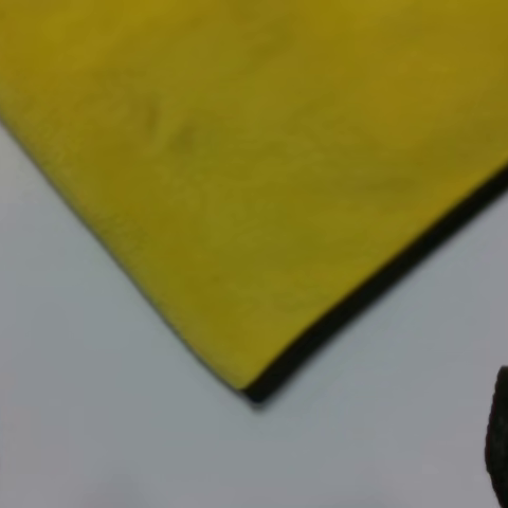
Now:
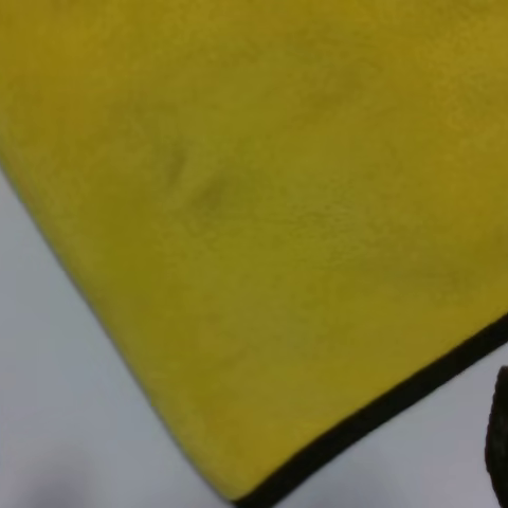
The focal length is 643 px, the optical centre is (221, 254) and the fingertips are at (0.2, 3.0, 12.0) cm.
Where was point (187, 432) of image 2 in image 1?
[196, 335]
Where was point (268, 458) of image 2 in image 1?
[266, 350]
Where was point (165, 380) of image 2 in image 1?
[172, 294]
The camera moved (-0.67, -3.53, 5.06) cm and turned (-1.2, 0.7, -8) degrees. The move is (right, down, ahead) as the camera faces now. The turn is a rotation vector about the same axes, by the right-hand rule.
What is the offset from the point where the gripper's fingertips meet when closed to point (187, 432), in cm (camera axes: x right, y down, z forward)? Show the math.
In image 1: (196, 335)
Lens distortion: small
Corrected for the turn = (196, 335) rotated by (1.2, -0.7, 8) degrees = (178, 317)
Parallax in y = 317 − 432 = -115 px
Pixels from centre = 317 − 254 = 63 px
Depth = (focal length × move down − pixels from centre × move ahead) / parallax = (643 × (-3.53) − 63 × 5.06) / (-115) = (-2269.79 − 318.78) / (-115) = -2588.57 / (-115) = 22.5 cm
Right of the camera = (x − centre x) × depth / focal length = (187 − 221) × 22.5 / 643 = -1.2 cm
Down from the camera = (y − centre y) × depth / focal length = (432 − 254) × 22.5 / 643 = 6.2 cm
From the fingertips = (right, down, depth) − fingertips = (-1.2, 6.2, 22.5) − (0.2, 3.0, 12.0) = (-1.4, 3.2, 10.5) cm
Between the fingers? no
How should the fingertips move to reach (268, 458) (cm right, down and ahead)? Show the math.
In image 1: (266, 350)
Lens distortion: small
Corrected for the turn = (266, 350) rotated by (1.2, -0.7, 8) degrees = (245, 341)
Parallax in y = 341 − 458 = -117 px
Pixels from centre = 341 − 254 = 87 px
Depth = (focal length × move down − pixels from centre × move ahead) / parallax = (643 × (-3.53) − 87 × 5.06) / (-117) = (-2269.79 − 440.22) / (-117) = -2710.01 / (-117) = 23.2 cm
Right of the camera = (x − centre x) × depth / focal length = (268 − 221) × 23.2 / 643 = 1.7 cm
Down from the camera = (y − centre y) × depth / focal length = (458 − 254) × 23.2 / 643 = 7.4 cm
From the fingertips = (right, down, depth) − fingertips = (1.7, 7.4, 23.2) − (0.2, 3.0, 12.0) = (1.5, 4.4, 11.2) cm
Between the fingers? no
